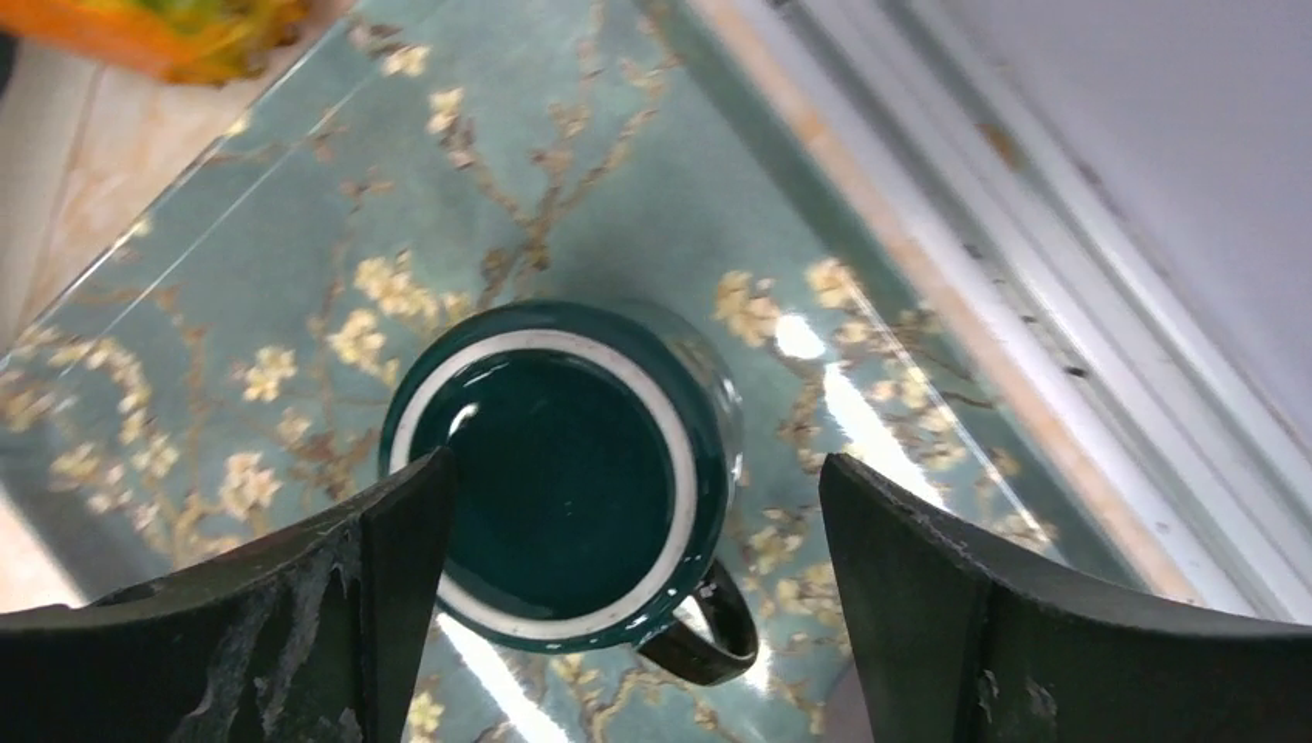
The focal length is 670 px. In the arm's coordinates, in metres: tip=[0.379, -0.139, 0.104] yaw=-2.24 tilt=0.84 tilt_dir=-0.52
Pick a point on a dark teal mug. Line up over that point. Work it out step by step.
Dark teal mug: at (565, 465)
Where the gripper would land: (638, 468)
Gap right in the picture ≈ -0.016 m
Gap up in the picture ≈ 0.000 m
Picture right, in the arm's axes = (cos(yaw), sin(yaw)) = (cos(-2.24), sin(-2.24)) = (-0.620, -0.784)
Picture up, in the arm's axes = (-sin(yaw), cos(yaw)) = (0.784, -0.620)
Move = gap right × picture right + gap up × picture up = -0.016 × (-0.620, -0.784) + 0.000 × (0.784, -0.620) = (0.010, 0.013) m
New position = tip + move = (0.379, -0.139) + (0.010, 0.013) = (0.389, -0.126) m
Distance to move = √(0.010² + 0.013²) = 0.016 m
Lined up before moving (within 0.02 m)? 0.016 < 0.02, so yes
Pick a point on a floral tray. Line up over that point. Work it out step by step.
Floral tray: at (232, 310)
Where the gripper would land: (638, 468)
Gap right in the picture ≈ -0.168 m
Gap up in the picture ≈ 0.040 m
Picture right, in the arm's axes = (cos(yaw), sin(yaw)) = (cos(-2.24), sin(-2.24)) = (-0.620, -0.784)
Picture up, in the arm's axes = (-sin(yaw), cos(yaw)) = (0.784, -0.620)
Move = gap right × picture right + gap up × picture up = -0.168 × (-0.620, -0.784) + 0.040 × (0.784, -0.620) = (0.136, 0.107) m
New position = tip + move = (0.379, -0.139) + (0.136, 0.107) = (0.515, -0.032) m
Distance to move = √(0.136² + 0.107²) = 0.173 m
Lined up before moving (within 0.02 m)? 0.173 ≥ 0.02, so no
